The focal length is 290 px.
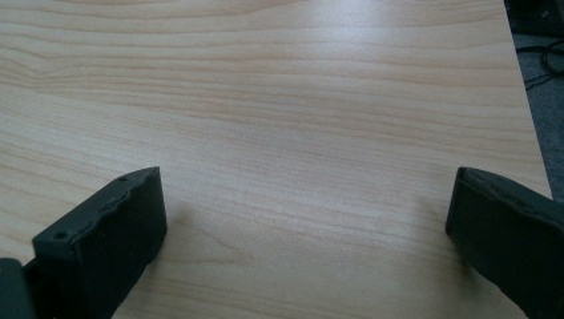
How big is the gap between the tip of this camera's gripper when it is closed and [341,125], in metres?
0.025

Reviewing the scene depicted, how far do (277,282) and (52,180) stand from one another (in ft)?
0.295

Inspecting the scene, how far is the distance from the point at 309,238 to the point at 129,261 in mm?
53

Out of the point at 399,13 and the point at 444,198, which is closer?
the point at 444,198

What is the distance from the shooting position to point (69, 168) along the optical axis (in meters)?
0.108

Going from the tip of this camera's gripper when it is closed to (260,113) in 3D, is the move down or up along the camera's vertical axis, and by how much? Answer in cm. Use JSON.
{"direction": "up", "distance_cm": 2.5}

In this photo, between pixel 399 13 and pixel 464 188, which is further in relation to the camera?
pixel 399 13

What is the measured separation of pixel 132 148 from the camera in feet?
0.365

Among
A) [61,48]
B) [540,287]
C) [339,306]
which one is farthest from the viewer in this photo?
[61,48]

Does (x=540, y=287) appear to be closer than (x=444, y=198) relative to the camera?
Yes

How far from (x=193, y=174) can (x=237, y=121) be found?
0.090 feet

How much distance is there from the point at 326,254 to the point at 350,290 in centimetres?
1.3

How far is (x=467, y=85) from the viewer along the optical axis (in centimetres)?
12.5

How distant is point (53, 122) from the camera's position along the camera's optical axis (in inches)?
4.58

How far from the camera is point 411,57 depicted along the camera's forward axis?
0.132 metres

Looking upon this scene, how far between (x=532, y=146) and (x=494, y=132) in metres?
0.014

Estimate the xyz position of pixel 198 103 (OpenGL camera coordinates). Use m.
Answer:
(-0.034, 0.023, -0.121)

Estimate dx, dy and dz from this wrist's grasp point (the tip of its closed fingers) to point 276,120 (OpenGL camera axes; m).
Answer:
(-0.011, 0.022, -0.004)

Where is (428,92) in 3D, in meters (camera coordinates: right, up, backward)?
(0.063, 0.029, -0.123)

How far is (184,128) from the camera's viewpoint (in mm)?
115

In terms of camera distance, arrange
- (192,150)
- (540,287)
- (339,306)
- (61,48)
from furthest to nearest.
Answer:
(61,48) > (192,150) > (339,306) > (540,287)

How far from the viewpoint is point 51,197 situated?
4.03 inches

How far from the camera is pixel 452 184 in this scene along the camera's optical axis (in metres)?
0.104

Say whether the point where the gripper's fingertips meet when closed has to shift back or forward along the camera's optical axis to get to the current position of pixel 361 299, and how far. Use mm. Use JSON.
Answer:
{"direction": "back", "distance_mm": 25}

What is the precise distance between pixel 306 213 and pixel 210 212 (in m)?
0.033

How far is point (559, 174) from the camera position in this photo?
0.906 m

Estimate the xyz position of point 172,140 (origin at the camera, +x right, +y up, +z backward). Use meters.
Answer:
(-0.043, 0.007, -0.113)
